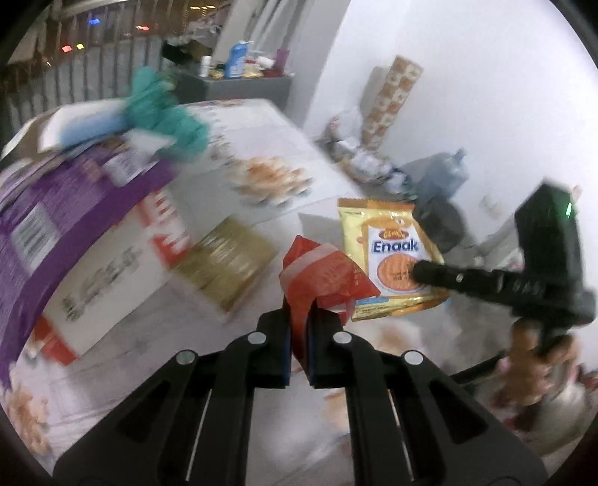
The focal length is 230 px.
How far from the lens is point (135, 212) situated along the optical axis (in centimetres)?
13.8

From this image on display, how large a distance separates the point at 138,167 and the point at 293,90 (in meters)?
1.376

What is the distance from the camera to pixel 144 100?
127mm

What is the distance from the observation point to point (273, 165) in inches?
11.87

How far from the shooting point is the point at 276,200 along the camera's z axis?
0.256 meters

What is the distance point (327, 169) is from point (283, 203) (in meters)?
0.120

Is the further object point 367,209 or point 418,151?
point 418,151

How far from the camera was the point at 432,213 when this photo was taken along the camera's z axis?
1.021m

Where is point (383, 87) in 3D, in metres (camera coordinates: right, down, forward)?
(0.529, -0.968, 1.182)

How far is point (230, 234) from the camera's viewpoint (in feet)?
0.542

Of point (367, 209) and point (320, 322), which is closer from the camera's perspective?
point (320, 322)

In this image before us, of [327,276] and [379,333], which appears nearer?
[327,276]

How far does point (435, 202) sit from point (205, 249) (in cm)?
118.7

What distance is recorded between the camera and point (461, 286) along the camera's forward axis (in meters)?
0.132

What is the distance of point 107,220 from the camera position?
88 mm

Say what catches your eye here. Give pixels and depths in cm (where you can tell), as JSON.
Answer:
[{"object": "crumpled red wrapper", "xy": [323, 279], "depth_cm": 10.9}, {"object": "gold box", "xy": [228, 261], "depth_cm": 15.1}, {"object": "table", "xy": [261, 126], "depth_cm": 36.7}, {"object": "purple bag", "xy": [56, 209]}]

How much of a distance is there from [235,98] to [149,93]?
0.950 metres

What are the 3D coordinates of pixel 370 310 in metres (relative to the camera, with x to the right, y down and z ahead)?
(0.048, 0.049, 0.148)
